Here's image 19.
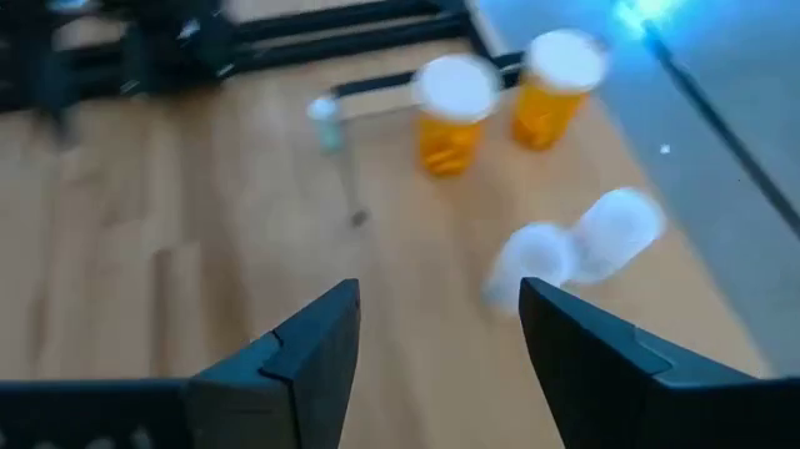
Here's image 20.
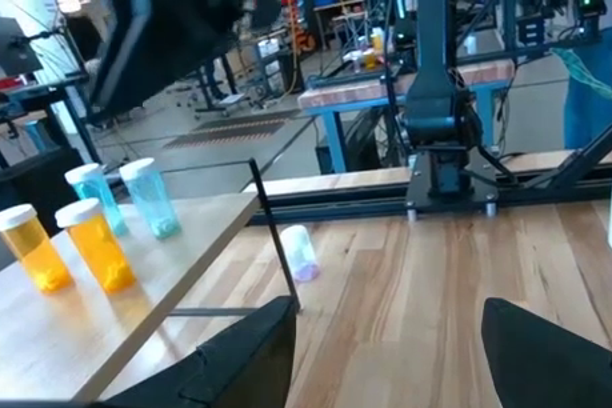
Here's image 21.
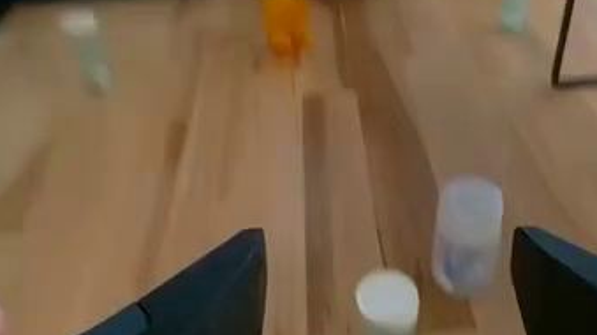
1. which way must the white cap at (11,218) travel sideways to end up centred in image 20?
right
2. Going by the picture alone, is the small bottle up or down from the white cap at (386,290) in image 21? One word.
up
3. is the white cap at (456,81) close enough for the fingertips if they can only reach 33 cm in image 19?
yes
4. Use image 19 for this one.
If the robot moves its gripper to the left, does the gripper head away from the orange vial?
yes
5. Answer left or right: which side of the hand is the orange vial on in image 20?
left
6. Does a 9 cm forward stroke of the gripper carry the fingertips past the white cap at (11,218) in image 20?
no
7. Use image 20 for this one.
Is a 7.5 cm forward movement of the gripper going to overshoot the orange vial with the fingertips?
no
